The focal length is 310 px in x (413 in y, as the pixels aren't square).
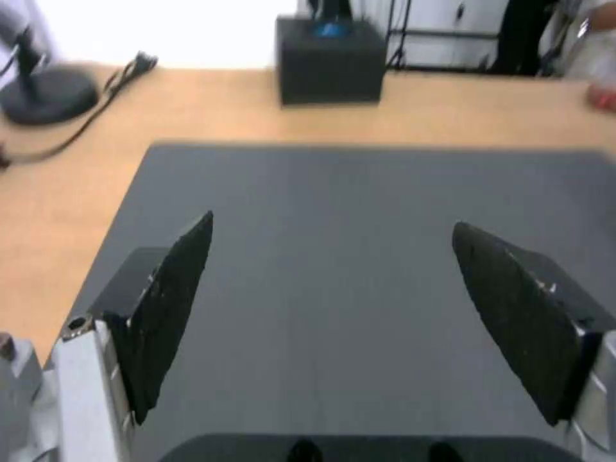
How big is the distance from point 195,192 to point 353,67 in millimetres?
349

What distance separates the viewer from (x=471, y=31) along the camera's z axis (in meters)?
3.245

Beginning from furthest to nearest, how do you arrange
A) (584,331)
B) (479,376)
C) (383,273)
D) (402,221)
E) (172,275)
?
(402,221)
(383,273)
(479,376)
(172,275)
(584,331)

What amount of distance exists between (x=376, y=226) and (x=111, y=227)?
1.100ft

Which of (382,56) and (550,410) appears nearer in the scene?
(550,410)

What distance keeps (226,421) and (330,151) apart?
0.358 meters

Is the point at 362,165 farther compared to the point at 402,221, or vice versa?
the point at 362,165

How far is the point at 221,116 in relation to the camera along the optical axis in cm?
57.7

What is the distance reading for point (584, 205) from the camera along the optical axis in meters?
0.458

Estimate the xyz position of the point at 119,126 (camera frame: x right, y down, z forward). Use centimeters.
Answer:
(-32.0, -13.8, 52.7)

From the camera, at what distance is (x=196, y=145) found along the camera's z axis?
510 mm

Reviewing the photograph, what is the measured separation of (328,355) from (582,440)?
23.7 centimetres

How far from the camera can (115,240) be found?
37.0 cm

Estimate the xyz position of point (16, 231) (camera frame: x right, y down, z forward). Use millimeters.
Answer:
(-348, -2, 368)

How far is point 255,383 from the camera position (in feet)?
0.917

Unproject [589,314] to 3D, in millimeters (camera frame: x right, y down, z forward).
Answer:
(70, 15, 76)

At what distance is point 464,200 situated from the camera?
455 mm

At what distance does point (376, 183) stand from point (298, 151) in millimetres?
135

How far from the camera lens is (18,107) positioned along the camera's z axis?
0.498m

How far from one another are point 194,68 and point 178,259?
702 millimetres

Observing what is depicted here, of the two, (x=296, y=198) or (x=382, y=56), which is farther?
(x=382, y=56)

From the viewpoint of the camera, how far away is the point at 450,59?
337.7cm

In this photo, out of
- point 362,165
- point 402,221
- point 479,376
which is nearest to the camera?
point 479,376
